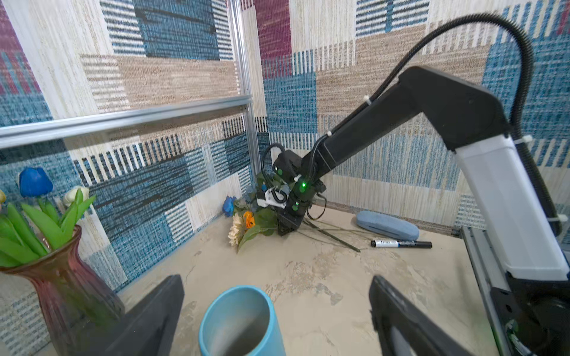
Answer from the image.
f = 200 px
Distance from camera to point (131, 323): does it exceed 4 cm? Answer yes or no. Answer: yes
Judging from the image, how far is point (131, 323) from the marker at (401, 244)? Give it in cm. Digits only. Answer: 61.1
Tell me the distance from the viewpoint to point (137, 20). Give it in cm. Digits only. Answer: 48.2
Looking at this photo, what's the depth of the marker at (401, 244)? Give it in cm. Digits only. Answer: 52.3
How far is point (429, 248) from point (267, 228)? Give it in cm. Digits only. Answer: 43.7
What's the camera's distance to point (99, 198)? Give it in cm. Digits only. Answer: 47.6
